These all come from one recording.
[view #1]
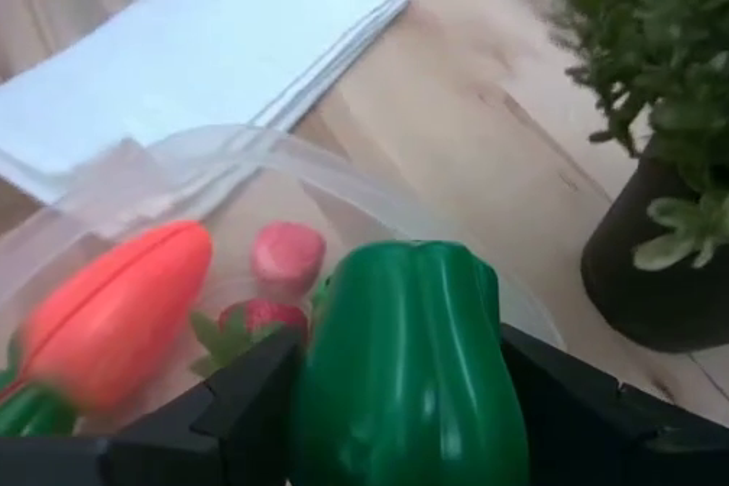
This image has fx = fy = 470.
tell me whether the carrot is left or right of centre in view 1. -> left
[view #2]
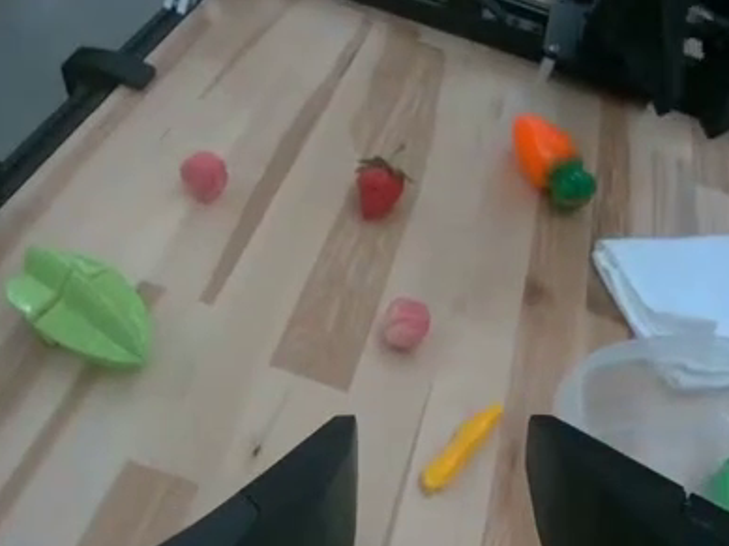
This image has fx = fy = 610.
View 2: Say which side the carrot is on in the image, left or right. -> right
